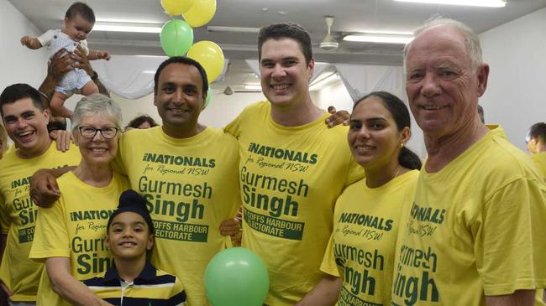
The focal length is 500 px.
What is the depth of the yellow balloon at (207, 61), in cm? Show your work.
Opposite edges: (194, 43), (220, 76)
Actual size ≈ 34.3 cm
Size in pixels = √((220 − 194)² + (76 − 43)²) = 42 px
Depth = focal length × actual size / size in pixels = 500 × 34.3 / 42 = 408.3 cm
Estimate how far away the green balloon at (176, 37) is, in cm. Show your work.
Opposite edges: (175, 18), (175, 56)
Actual size ≈ 30.4 cm
Size in pixels = 56 − 18 = 38 px
Depth = focal length × actual size / size in pixels = 500 × 30.4 / 38 = 400.0 cm
